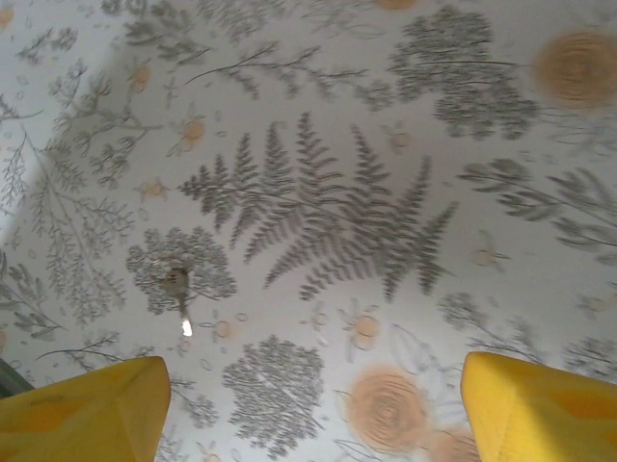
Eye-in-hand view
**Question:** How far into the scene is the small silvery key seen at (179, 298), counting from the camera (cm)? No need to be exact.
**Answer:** Approx. 22 cm

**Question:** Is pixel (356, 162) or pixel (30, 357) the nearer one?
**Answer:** Pixel (356, 162)

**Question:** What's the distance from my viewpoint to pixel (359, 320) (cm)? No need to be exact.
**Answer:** Approx. 20 cm

